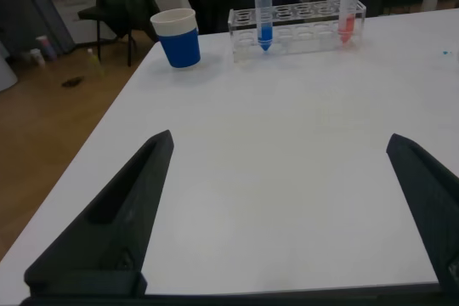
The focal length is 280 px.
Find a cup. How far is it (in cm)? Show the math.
Pixel: (177, 32)
Opposite edges: (160, 40), (197, 35)
Size in pixels = sqrt((197 - 160)**2 + (40 - 35)**2) = 37 px
Physical size ~ 6.3 cm
Distance = focal length * physical size / size in pixels = 280 * 6.3 / 37 = 47.7 cm
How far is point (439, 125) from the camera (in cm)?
33.2
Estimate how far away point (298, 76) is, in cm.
45.2
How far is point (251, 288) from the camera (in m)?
0.215
